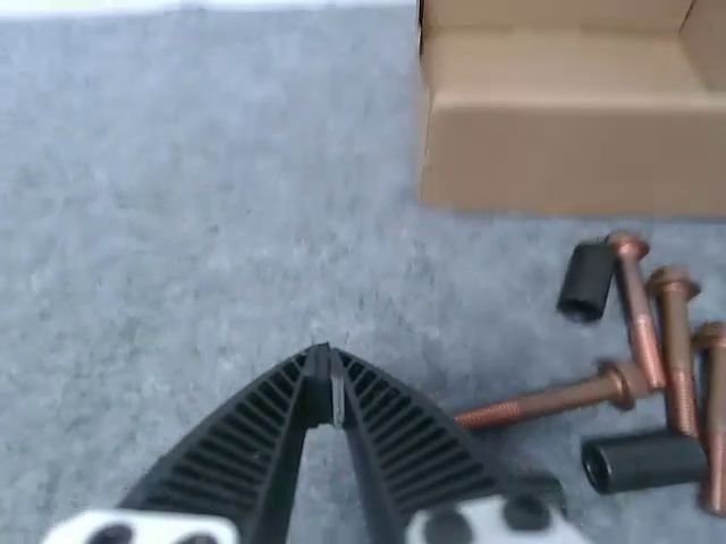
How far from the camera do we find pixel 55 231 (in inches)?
10.09

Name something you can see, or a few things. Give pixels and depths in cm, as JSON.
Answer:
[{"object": "mat", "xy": [171, 227], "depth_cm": 25.8}]

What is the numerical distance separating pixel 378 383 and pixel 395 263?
133 millimetres

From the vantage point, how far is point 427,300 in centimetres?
22.9

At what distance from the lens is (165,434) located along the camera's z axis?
0.193 meters

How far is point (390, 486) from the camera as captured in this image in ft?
0.281

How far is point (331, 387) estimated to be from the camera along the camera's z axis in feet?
0.382

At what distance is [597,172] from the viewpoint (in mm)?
227

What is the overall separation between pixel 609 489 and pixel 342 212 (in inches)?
6.57

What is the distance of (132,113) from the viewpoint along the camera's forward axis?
0.315m

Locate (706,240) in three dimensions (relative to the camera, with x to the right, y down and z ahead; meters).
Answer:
(0.167, -0.015, 0.249)

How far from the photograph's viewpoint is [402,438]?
9.7 centimetres

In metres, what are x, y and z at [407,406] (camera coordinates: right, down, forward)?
(0.010, 0.028, 0.105)

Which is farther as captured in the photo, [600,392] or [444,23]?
[444,23]

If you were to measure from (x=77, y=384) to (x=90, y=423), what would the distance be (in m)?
0.019

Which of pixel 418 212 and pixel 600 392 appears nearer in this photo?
pixel 600 392

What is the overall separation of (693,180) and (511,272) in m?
0.088

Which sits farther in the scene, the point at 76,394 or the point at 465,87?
the point at 465,87
